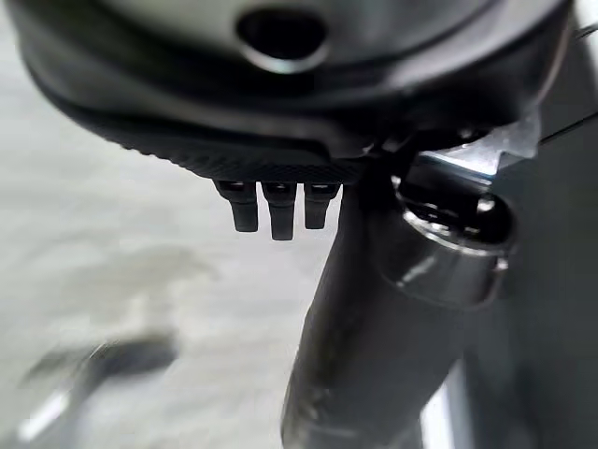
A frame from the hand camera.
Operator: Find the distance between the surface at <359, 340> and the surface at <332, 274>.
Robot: about 0.018 m
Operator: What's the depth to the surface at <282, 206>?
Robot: about 0.153 m
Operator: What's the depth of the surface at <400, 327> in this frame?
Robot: about 0.065 m
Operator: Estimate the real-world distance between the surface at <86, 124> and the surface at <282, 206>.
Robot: about 0.100 m
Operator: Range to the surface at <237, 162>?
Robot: about 0.070 m
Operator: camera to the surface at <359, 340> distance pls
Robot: about 0.071 m
